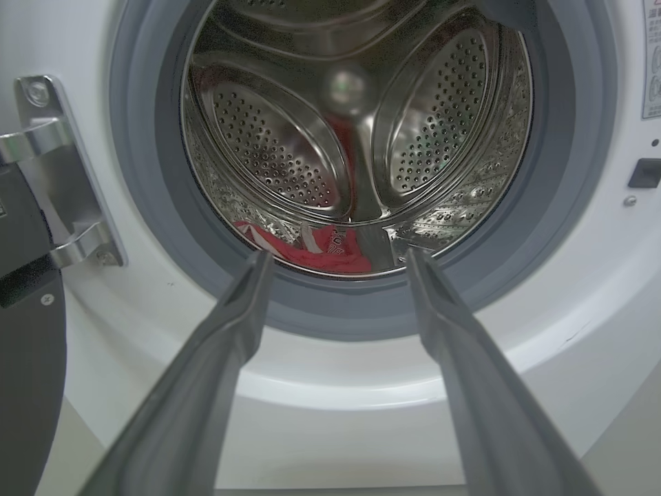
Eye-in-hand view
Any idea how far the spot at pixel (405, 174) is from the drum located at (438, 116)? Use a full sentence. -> A straight line from the spot at pixel (405, 174) to the drum located at (438, 116) would be 12.1 centimetres long.
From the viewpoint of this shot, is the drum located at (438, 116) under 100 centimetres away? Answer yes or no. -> Yes.
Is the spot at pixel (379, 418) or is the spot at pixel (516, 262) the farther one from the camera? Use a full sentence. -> Of the spot at pixel (379, 418) and the spot at pixel (516, 262), the one farther from the camera is the spot at pixel (379, 418).
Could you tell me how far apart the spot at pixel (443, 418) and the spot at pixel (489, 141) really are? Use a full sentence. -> The actual distance between the spot at pixel (443, 418) and the spot at pixel (489, 141) is close to 46.2 centimetres.
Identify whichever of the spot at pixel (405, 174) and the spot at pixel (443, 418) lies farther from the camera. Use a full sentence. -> As for the spot at pixel (405, 174) and the spot at pixel (443, 418), the farther away is the spot at pixel (405, 174).
